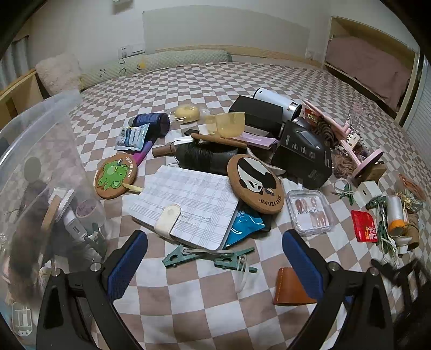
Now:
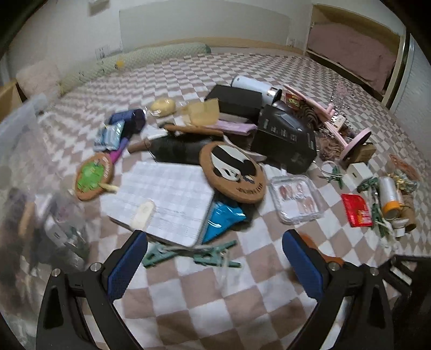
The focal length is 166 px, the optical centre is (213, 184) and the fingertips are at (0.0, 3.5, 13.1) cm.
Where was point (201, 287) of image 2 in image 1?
[219, 289]
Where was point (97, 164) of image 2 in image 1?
[120, 163]
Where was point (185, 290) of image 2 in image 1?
[203, 291]
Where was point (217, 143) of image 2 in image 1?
[242, 156]
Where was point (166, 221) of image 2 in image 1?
[191, 225]
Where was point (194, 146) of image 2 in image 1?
[219, 156]
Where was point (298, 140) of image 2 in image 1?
[315, 157]
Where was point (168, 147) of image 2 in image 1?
[193, 154]
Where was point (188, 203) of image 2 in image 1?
[213, 210]
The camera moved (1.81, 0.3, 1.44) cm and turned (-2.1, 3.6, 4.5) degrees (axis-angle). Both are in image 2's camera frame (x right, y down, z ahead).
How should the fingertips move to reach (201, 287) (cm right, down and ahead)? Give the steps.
In image 1: (219, 289)
Lens distortion: too large to triangulate
Depth by eye: about 15.2 cm
Right of the camera: about -1.3 cm
Down from the camera: about 11.0 cm
From the fingertips = (right, down, depth) - fingertips = (-1.3, 11.0, 15.2) - (0.0, 3.5, 13.1) = (-1.3, 7.5, 2.1) cm
If I closed now, would that point be between the fingertips? no
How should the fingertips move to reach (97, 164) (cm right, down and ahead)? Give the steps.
In image 1: (120, 163)
Lens distortion: too large to triangulate
Depth by eye: about 24.9 cm
Right of the camera: about -21.4 cm
Down from the camera: about -3.7 cm
From the fingertips = (right, down, depth) - fingertips = (-21.4, -3.7, 24.9) - (0.0, 3.5, 13.1) = (-21.4, -7.2, 11.8) cm
If I closed now, would that point be between the fingertips? no
